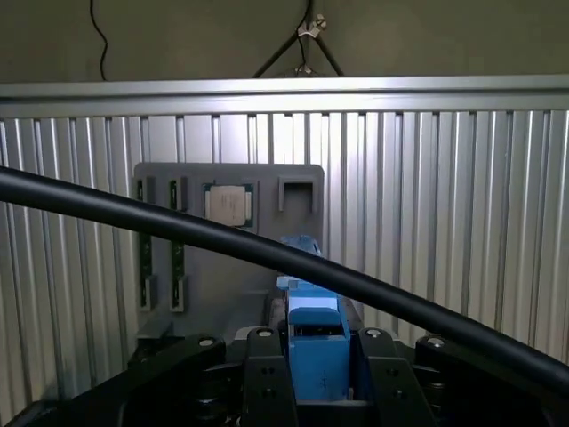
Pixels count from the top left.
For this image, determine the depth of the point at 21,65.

47.6 in

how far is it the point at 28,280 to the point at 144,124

9.0 in

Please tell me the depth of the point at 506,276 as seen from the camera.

15.6 in

